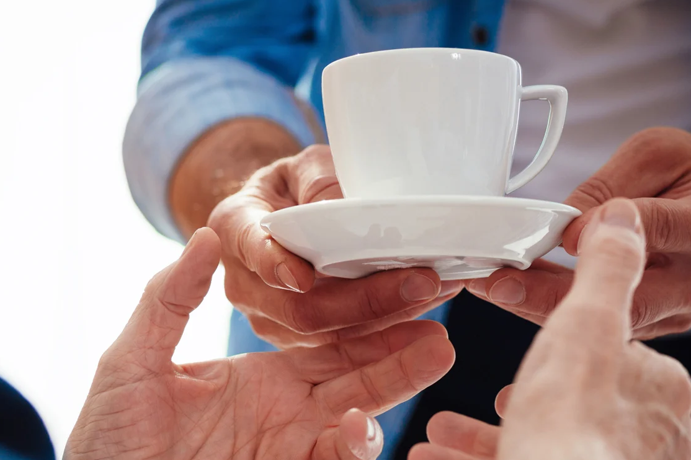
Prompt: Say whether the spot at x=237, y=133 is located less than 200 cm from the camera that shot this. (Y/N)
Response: Y.

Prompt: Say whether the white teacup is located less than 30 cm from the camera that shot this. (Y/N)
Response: N.

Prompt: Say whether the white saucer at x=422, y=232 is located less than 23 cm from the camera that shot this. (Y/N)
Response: N.

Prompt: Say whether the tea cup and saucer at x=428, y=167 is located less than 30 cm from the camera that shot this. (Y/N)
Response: N.

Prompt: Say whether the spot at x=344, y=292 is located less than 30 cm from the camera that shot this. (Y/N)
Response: N.

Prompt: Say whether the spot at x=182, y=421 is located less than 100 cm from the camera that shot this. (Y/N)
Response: Y.

